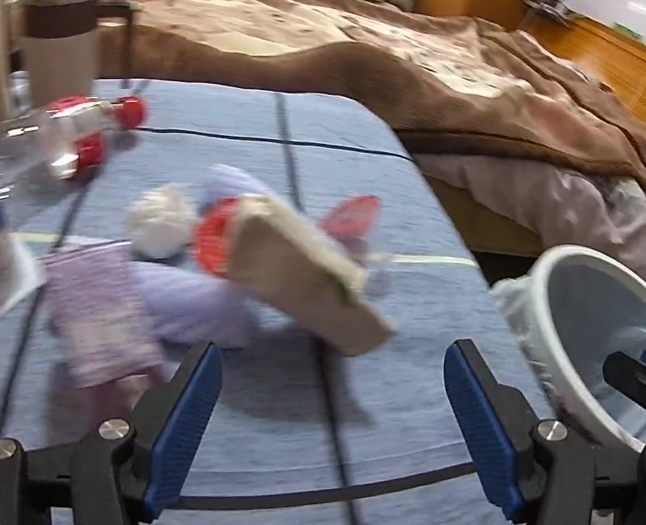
| camera proximity pixel (597, 460) vs the purple packet at (102, 314) | pixel (597, 460) |
| pixel (328, 208) depth from viewpoint | 315 mm |
